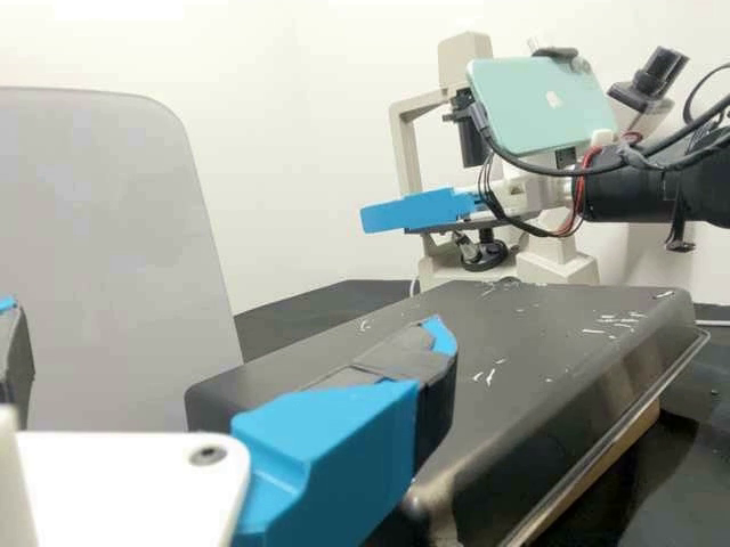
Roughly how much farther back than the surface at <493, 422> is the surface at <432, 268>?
The surface at <432, 268> is farther by 51.4 centimetres.
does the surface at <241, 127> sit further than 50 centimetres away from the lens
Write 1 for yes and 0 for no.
1
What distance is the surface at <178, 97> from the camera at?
Estimated at 111.4 centimetres.
